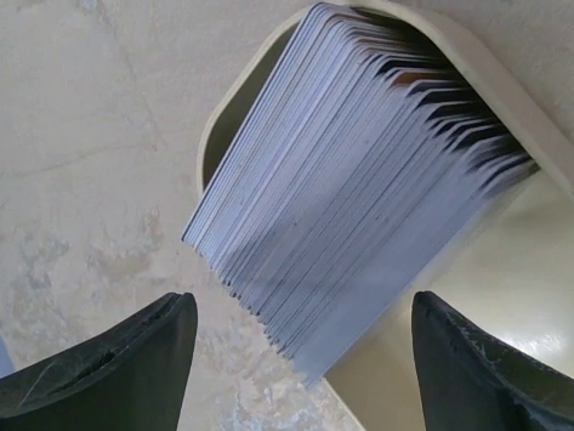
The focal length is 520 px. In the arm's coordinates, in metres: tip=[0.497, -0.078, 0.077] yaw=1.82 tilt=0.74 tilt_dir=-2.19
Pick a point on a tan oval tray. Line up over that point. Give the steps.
Tan oval tray: at (562, 277)
Spot straight below the gripper: (302, 304)
Error right in the picture ≈ 0.062 m
Error up in the picture ≈ 0.000 m
Picture right, in the arm's axes = (cos(yaw), sin(yaw)) = (cos(1.82), sin(1.82)) = (-0.247, 0.969)
Picture up, in the arm's axes = (-sin(yaw), cos(yaw)) = (-0.969, -0.247)
Move = error right * picture right + error up * picture up = 0.062 * (-0.247, 0.969) + 0.000 * (-0.969, -0.247) = (-0.015, 0.060) m
Goal = tip + move = (0.497, -0.078) + (-0.015, 0.060) = (0.482, -0.018) m
Distance to move = sqrt((-0.015)^2 + 0.060^2) = 0.062 m
Lined up to begin with (within 0.02 m)? 0.062 >= 0.02, so no
